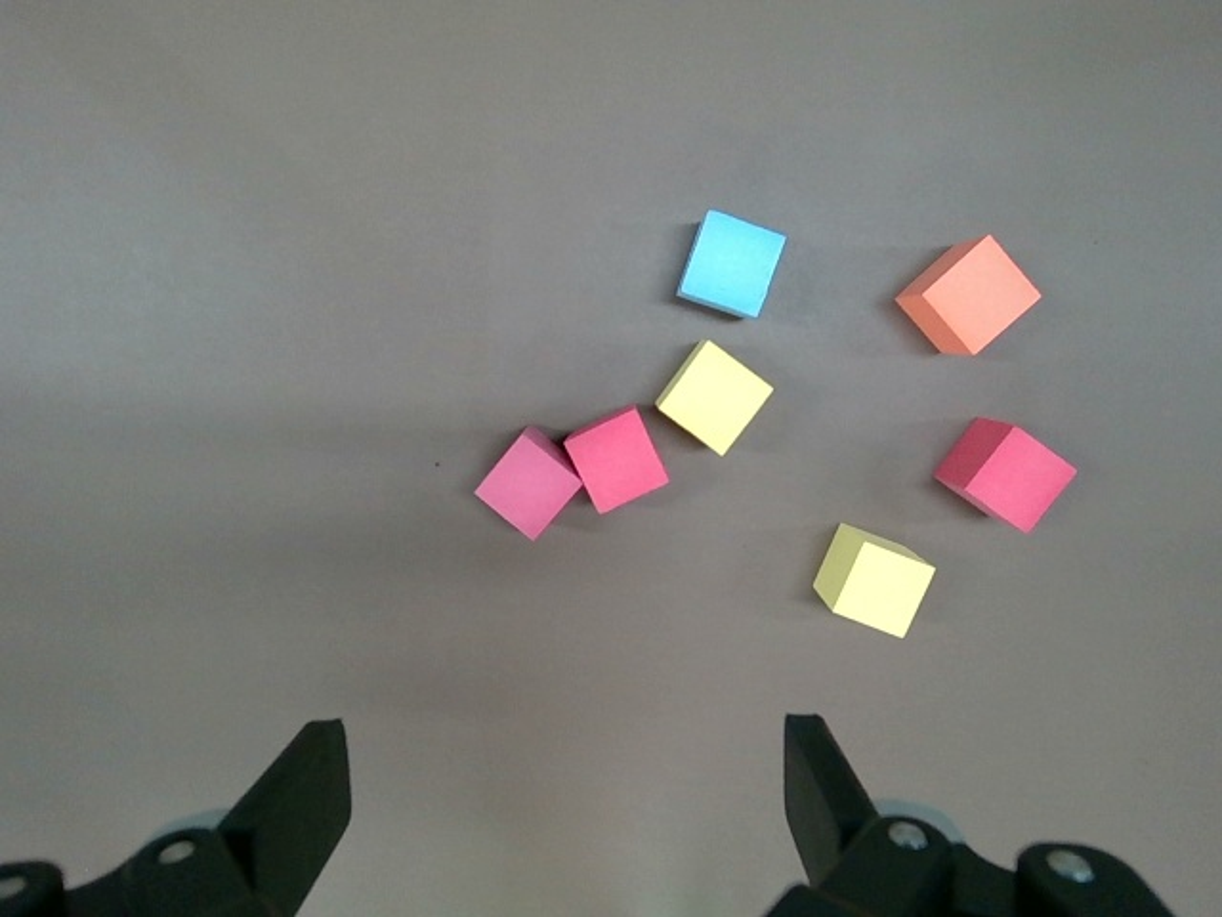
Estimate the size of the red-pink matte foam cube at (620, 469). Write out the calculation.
Actual size ≈ 6.4 cm
Endpoints: (597, 421), (635, 498)
Apparent size = √((635 − 597)² + (498 − 421)²) = 86 px
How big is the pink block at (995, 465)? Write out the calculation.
Actual size ≈ 8.3 cm
Endpoints: (960, 440), (1051, 506)
Apparent size = √((1051 − 960)² + (506 − 440)²) = 112 px
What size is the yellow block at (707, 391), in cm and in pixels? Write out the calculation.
Actual size ≈ 6.4 cm
Endpoints: (678, 370), (747, 421)
Apparent size = √((747 − 678)² + (421 − 370)²) = 86 px
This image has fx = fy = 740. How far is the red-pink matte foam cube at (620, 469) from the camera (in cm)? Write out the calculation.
Distance from the camera = focal length × actual size ÷ apparent size = 740 × 6.4 ÷ 86 = 55.1 cm
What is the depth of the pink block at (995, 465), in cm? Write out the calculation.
Distance from the camera = focal length × actual size ÷ apparent size = 740 × 8.3 ÷ 112 = 54.8 cm
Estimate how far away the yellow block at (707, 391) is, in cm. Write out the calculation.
Distance from the camera = focal length × actual size ÷ apparent size = 740 × 6.4 ÷ 86 = 55.1 cm
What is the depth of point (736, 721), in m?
0.650
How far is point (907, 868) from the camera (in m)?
0.097
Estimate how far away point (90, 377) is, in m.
0.601
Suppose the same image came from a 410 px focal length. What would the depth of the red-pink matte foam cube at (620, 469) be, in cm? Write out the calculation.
Distance from the camera = focal length × actual size ÷ apparent size = 410 × 6.4 ÷ 86 = 30.5 cm
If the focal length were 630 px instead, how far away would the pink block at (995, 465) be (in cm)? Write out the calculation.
Distance from the camera = focal length × actual size ÷ apparent size = 630 × 8.3 ÷ 112 = 46.7 cm
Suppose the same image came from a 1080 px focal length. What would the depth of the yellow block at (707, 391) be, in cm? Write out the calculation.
Distance from the camera = focal length × actual size ÷ apparent size = 1080 × 6.4 ÷ 86 = 80.4 cm
